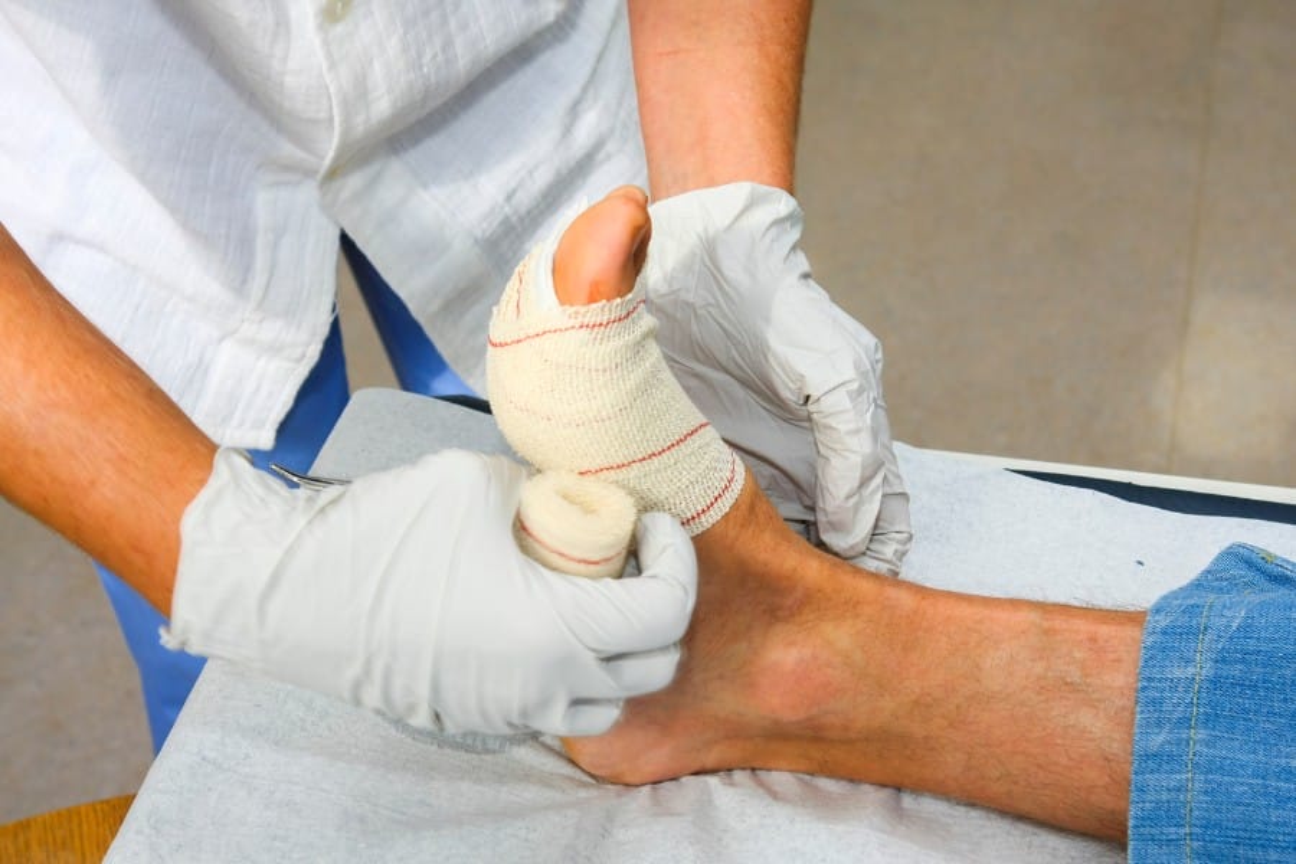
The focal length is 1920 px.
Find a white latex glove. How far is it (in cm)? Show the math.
Position in the image: (425, 596)
Edges: (183, 553), (676, 644)
Apparent size = sqrt((676 - 183)^2 + (644 - 553)^2) = 501 px
Physical size: about 18.8 cm
Depth = focal length * physical size / apparent size = 1920 * 18.8 / 501 = 72.0 cm
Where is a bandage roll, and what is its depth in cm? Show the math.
Position in the image: (575, 523)
Edges: (519, 501), (630, 545)
Apparent size = sqrt((630 - 519)^2 + (545 - 501)^2) = 119 px
Physical size: about 4.6 cm
Depth = focal length * physical size / apparent size = 1920 * 4.6 / 119 = 74.2 cm
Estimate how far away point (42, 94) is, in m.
0.888
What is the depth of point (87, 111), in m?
0.866
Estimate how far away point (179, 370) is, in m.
0.928
